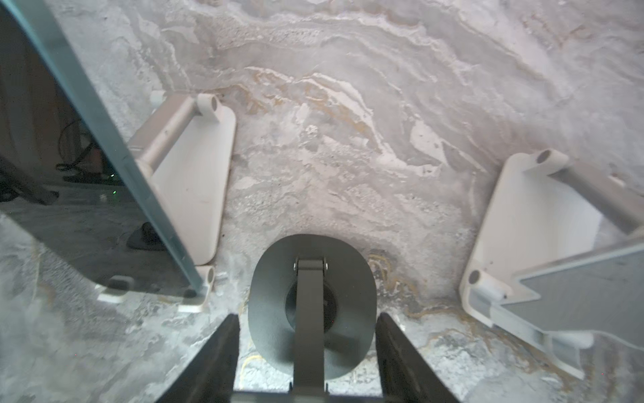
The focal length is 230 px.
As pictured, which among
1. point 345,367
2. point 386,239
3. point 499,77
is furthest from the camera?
point 499,77

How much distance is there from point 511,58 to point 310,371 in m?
0.256

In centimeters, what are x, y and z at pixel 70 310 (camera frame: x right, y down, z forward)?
(-16.4, 7.5, 15.6)

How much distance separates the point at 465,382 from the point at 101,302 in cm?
24.6

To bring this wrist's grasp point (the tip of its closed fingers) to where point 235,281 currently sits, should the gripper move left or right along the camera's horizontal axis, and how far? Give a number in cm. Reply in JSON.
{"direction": "left", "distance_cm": 4.7}

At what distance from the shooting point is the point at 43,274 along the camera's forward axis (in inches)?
6.37

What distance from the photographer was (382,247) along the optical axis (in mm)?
158

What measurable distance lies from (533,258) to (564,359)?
0.051 meters

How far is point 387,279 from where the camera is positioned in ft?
0.505

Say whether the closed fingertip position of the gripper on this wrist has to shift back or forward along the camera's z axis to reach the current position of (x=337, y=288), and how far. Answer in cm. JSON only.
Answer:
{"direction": "forward", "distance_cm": 5.0}

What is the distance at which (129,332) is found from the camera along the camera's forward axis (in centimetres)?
15.3

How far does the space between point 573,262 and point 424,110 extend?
0.407ft

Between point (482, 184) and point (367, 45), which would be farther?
point (367, 45)

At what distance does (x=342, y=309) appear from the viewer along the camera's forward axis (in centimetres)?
14.0

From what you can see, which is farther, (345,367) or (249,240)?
(249,240)

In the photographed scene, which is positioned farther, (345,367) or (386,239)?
(386,239)

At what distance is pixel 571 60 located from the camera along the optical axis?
18.1cm

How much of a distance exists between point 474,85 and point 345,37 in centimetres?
11.0

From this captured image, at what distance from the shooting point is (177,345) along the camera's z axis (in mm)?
150

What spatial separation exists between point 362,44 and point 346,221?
14.0 centimetres

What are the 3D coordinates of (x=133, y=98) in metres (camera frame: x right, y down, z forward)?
(-0.142, -0.076, 0.187)

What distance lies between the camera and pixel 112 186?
0.079 meters

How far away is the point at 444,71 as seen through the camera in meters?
0.183

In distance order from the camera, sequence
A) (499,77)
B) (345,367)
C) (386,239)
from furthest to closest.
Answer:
1. (499,77)
2. (386,239)
3. (345,367)

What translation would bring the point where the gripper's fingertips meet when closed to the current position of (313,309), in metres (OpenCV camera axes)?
(0.005, 0.003, 0.020)

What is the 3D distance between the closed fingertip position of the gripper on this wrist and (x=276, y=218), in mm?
81

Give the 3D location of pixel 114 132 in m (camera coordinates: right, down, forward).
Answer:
(-0.059, -0.019, 0.070)
